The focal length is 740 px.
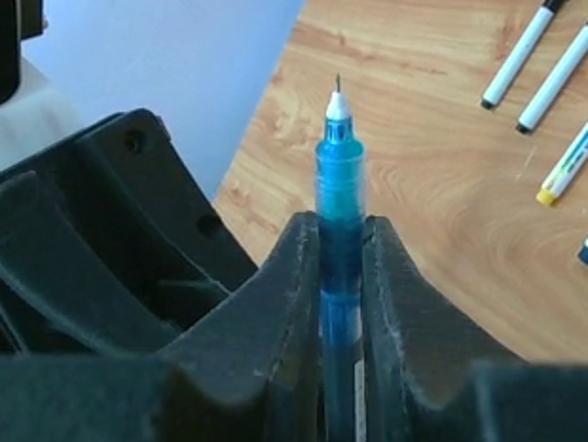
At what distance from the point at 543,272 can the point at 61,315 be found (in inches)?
10.78

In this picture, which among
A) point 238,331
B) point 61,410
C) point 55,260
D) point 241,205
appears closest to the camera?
point 61,410

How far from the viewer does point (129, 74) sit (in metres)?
0.75

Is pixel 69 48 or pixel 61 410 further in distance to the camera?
pixel 69 48

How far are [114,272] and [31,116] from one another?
0.166 feet

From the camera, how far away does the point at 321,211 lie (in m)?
0.14

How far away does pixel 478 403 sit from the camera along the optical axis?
0.114 feet

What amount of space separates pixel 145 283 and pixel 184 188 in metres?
0.03

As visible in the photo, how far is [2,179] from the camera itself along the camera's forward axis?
0.20 metres

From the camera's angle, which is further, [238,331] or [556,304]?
[556,304]

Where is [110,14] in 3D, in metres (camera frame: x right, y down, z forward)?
(-0.180, -0.204, 0.723)

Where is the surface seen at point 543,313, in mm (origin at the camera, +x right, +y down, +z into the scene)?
(128, 47, 377)

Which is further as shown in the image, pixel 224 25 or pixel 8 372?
pixel 224 25

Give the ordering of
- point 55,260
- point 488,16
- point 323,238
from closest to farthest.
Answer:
point 323,238 < point 55,260 < point 488,16

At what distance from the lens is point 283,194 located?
0.65 meters

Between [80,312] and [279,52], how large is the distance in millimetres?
651

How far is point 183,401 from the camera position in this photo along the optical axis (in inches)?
1.39

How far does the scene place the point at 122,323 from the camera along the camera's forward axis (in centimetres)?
18.7

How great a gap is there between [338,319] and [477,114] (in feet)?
1.14

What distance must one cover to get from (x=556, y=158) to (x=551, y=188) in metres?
0.02

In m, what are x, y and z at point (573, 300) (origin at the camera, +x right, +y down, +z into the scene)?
(0.139, 0.039, 0.363)

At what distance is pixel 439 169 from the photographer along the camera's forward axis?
0.48 m

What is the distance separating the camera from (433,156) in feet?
1.60
